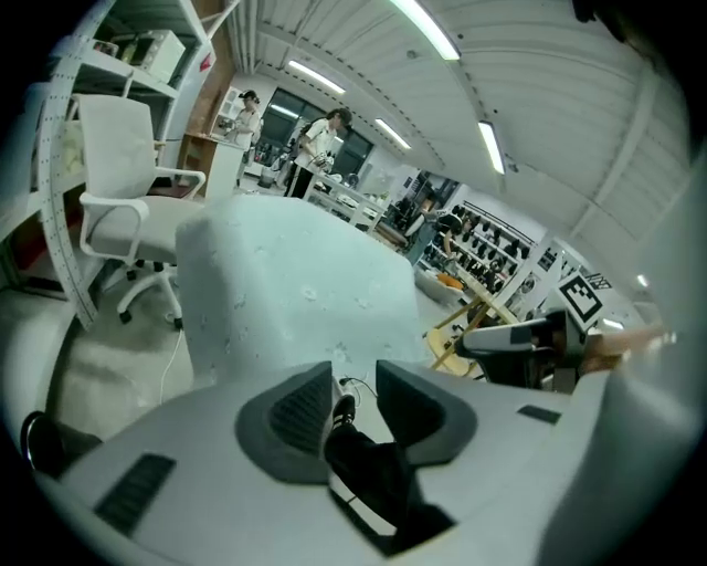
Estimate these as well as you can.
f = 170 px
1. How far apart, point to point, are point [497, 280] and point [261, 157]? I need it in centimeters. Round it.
~668 cm
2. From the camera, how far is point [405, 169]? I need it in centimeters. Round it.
~488 cm
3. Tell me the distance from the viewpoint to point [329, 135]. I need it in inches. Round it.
~58 in
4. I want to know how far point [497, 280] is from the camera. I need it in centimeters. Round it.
~277 cm
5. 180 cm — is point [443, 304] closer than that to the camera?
No
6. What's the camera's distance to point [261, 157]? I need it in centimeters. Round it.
~378 cm
